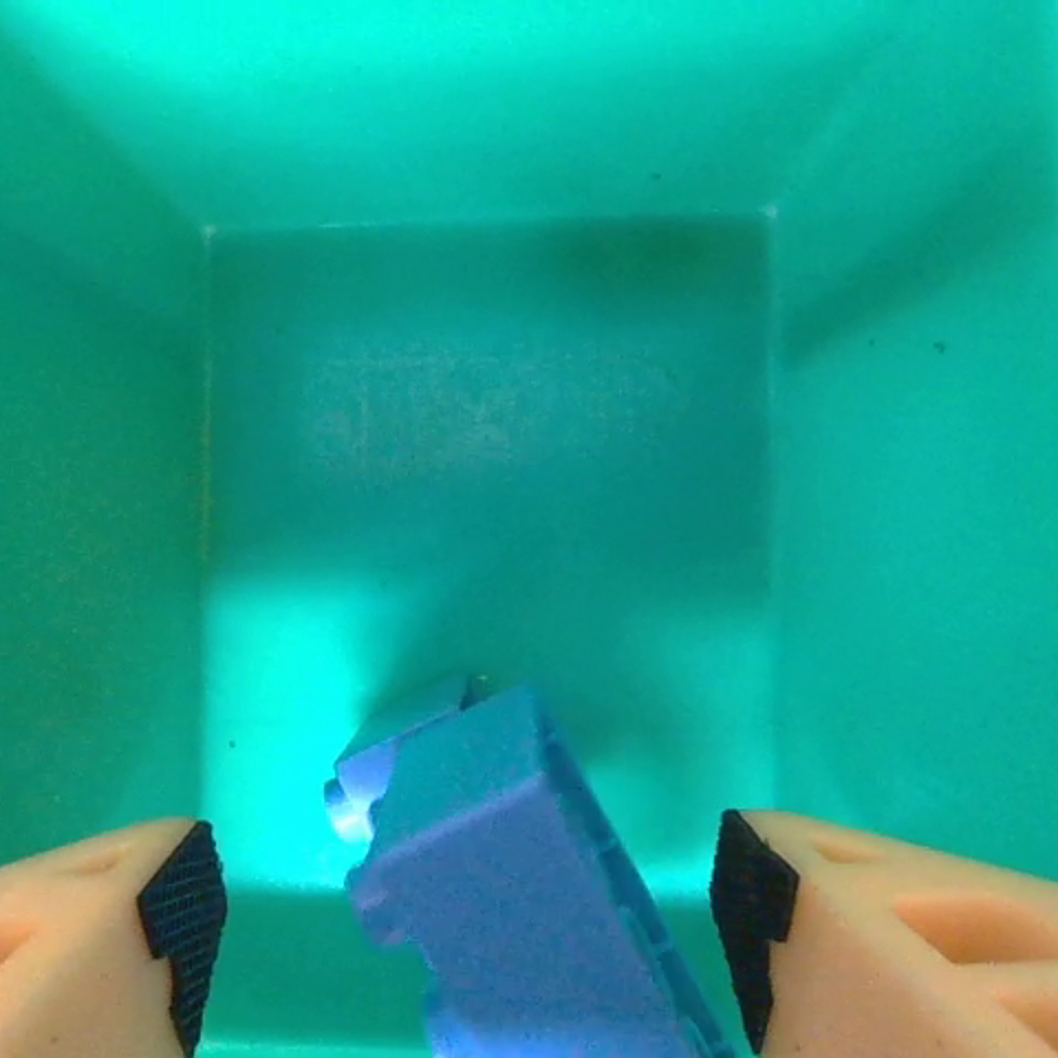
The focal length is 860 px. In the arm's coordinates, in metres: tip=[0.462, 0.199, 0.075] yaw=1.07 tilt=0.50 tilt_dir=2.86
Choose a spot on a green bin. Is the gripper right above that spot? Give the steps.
Green bin: pixel (9, 554)
Going straight down, the gripper lands at: (467, 856)
Gap right in the image: about -0.054 m
Gap up in the image: about 0.033 m
Image right, in the arm's axes = (cos(yaw), sin(yaw)) = (cos(1.07), sin(1.07)) = (0.480, 0.877)
Image up, in the arm's axes = (-sin(yaw), cos(yaw)) = (-0.877, 0.480)
Move = gap right * image right + gap up * image up = -0.054 * (0.480, 0.877) + 0.033 * (-0.877, 0.480) = (-0.055, -0.032) m
New position = tip + move = (0.462, 0.199) + (-0.055, -0.032) = (0.407, 0.167) m
Length of the move = sqrt((-0.055)^2 + (-0.032)^2) = 0.064 m
Lined up (within 0.02 m)? 0.064 >= 0.02, so no
